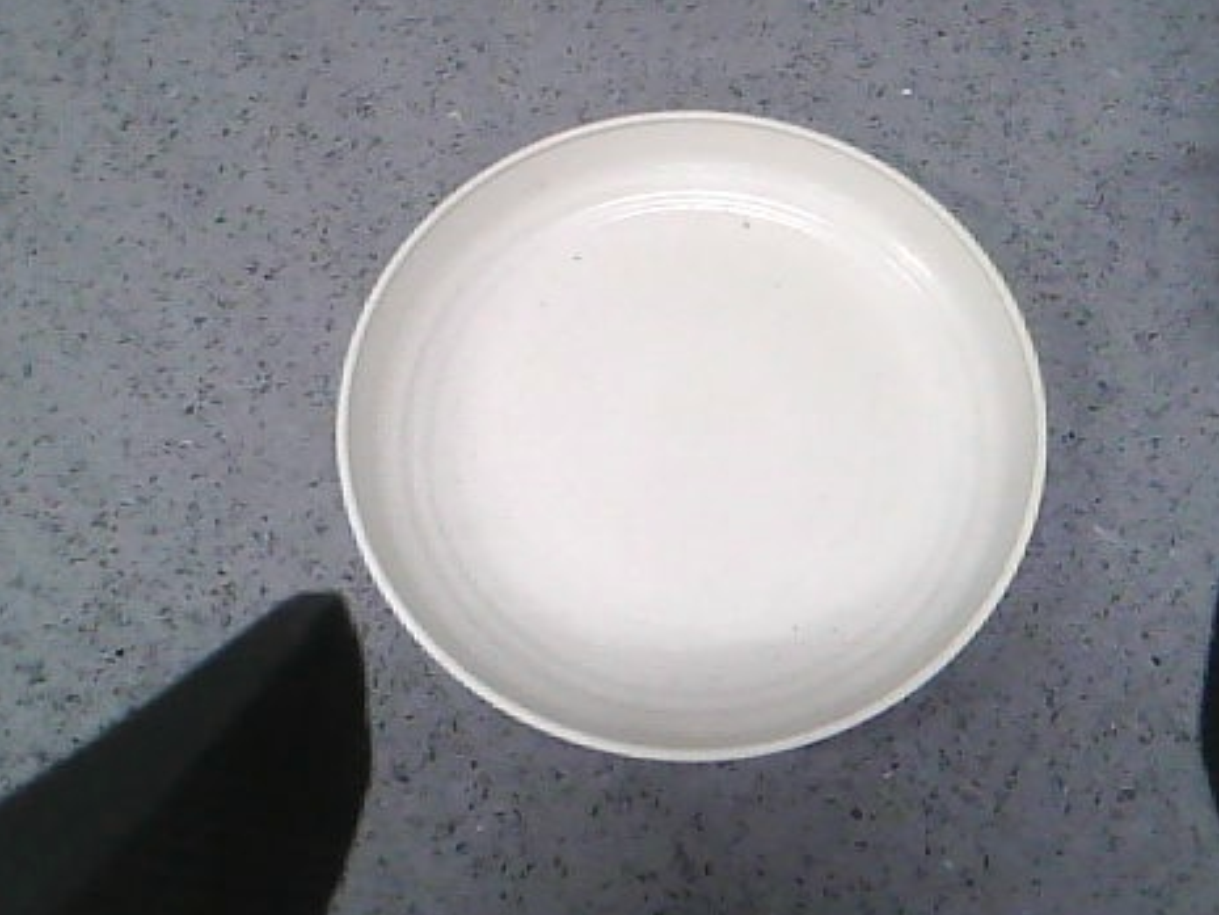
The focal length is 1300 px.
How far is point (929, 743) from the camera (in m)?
0.35
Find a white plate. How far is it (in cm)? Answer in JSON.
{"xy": [693, 433], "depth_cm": 37.3}
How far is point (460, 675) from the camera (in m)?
0.32
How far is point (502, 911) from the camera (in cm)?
32.0
